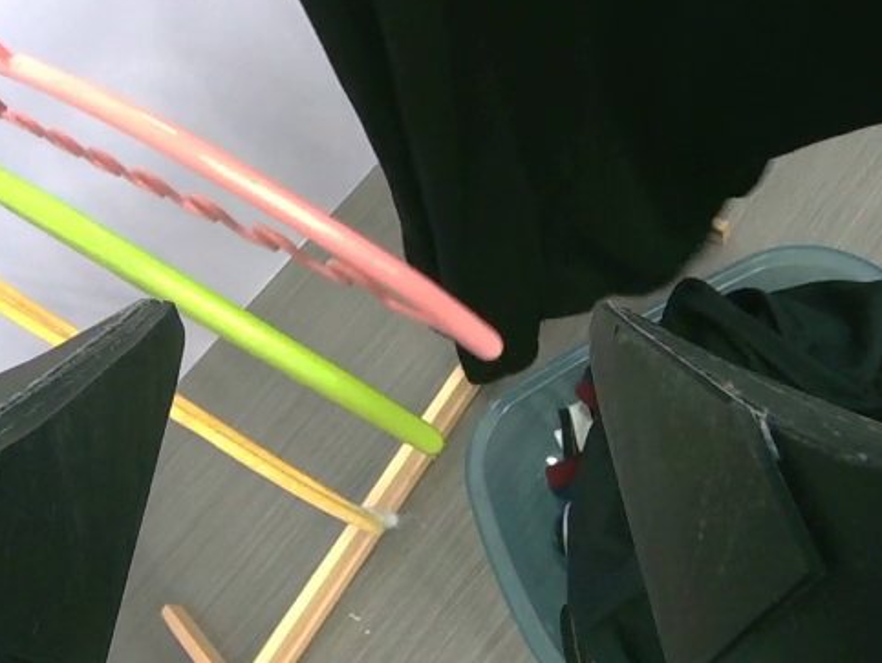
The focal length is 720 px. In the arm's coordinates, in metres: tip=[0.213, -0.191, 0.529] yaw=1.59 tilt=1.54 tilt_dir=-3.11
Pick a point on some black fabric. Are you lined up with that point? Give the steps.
Black fabric: pixel (848, 343)
Where the gripper would land if it went straight down: (685, 644)
Error right in the image ≈ 0.148 m
Error up in the image ≈ 0.130 m
Image right, in the arm's axes = (cos(yaw), sin(yaw)) = (cos(1.59), sin(1.59)) = (-0.019, 1.000)
Image up, in the arm's axes = (-sin(yaw), cos(yaw)) = (-1.000, -0.019)
Move = error right · image right + error up · image up = 0.148 · (-0.019, 1.000) + 0.130 · (-1.000, -0.019) = (-0.133, 0.146) m
New position = tip + move = (0.213, -0.191) + (-0.133, 0.146) = (0.080, -0.045) m
Length of the move = √((-0.133)² + 0.146²) = 0.197 m
Lined up (within 0.02 m)? 0.197 ≥ 0.02, so no
